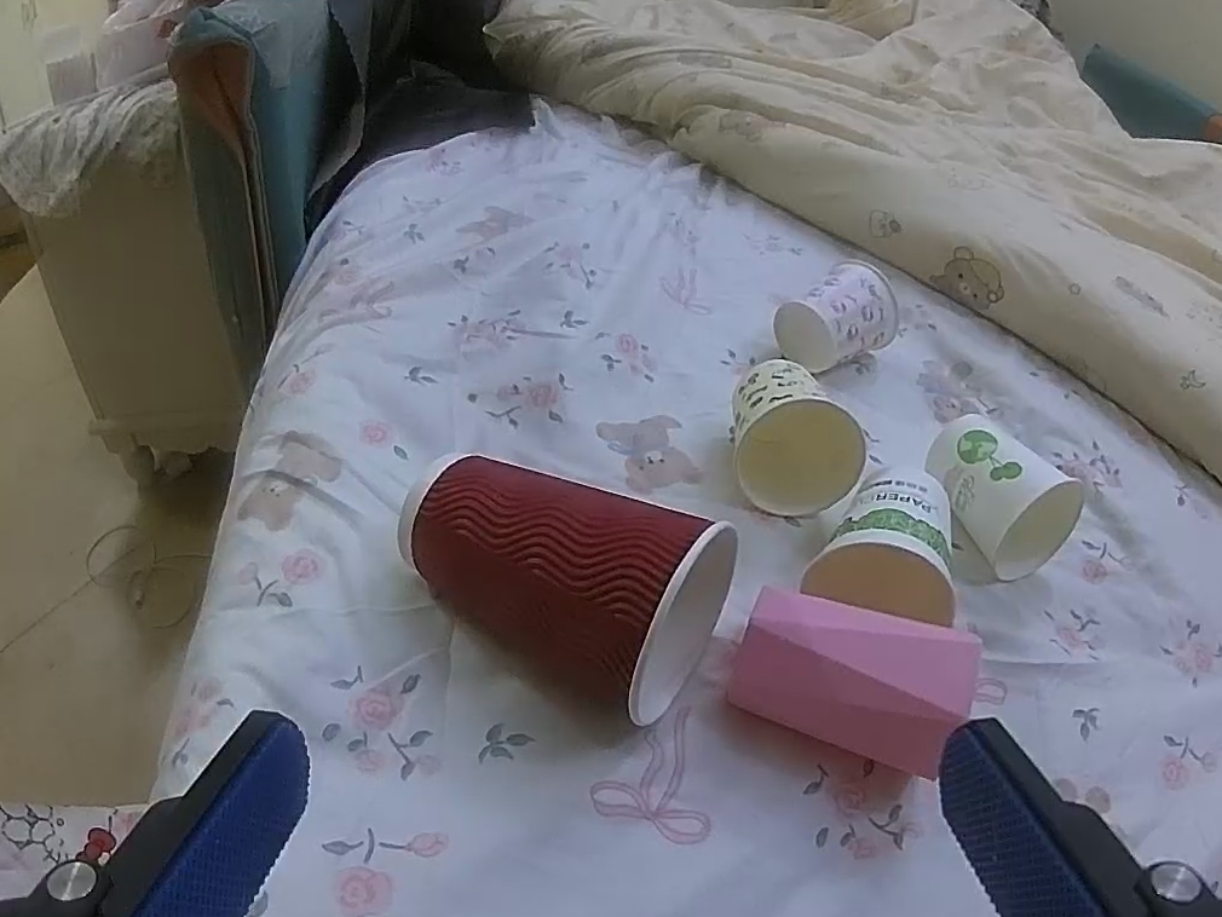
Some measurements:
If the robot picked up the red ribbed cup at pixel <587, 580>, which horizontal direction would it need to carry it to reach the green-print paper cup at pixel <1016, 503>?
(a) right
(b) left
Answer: a
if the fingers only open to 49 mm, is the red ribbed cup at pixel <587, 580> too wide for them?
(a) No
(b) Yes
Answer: b
